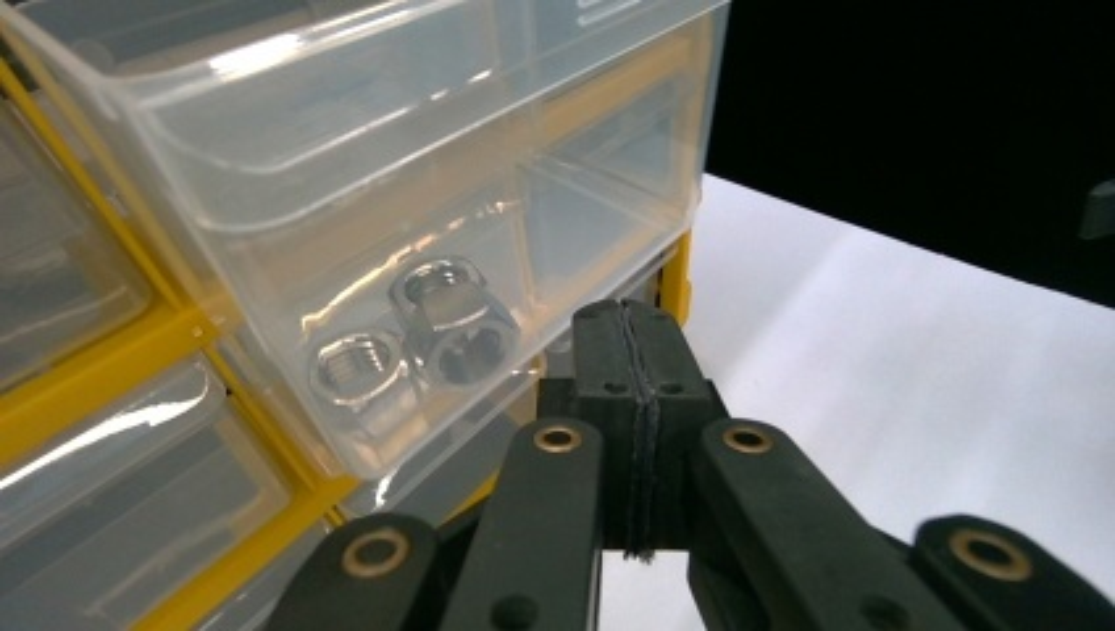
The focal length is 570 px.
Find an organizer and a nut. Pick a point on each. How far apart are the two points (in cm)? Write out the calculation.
Organizer: pixel (148, 490), depth ≈ 16.5 cm
Nut: pixel (461, 329), depth ≈ 23.9 cm
Gap in the image plane ≈ 9.1 cm
Depth gap = 23.9 - 16.5 = 7.4 cm
Distance = sqrt(gap in the image plane^2 + depth gap^2) = sqrt(9.1^2 + 7.4^2) = 11.7 cm
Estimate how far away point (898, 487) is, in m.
0.320
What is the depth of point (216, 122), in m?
0.131
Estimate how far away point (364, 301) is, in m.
0.192
